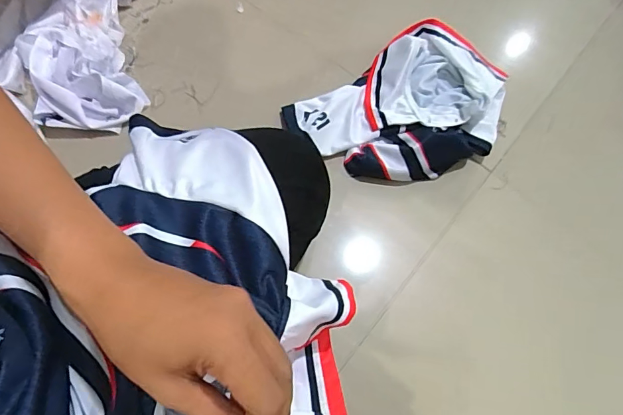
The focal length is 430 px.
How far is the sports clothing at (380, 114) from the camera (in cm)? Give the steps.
Endpoints: (326, 158), (484, 57)
Actual size ≈ 28.3 cm
Apparent size = √((484 - 326)² + (158 - 57)²) = 188 px
Distance = focal length · actual size / apparent size = 430 · 28.3 / 188 = 64.7 cm
